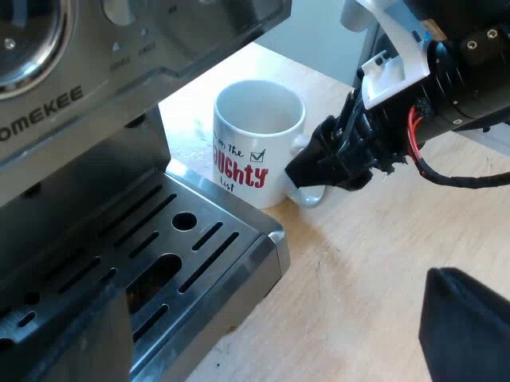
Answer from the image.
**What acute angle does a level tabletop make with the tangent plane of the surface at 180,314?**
4 degrees.

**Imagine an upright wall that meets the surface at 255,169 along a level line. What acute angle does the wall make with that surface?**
2 degrees.

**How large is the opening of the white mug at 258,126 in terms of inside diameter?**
7.8 cm.

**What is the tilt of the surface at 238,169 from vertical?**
3 degrees.

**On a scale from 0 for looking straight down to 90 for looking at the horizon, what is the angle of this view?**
44 degrees.

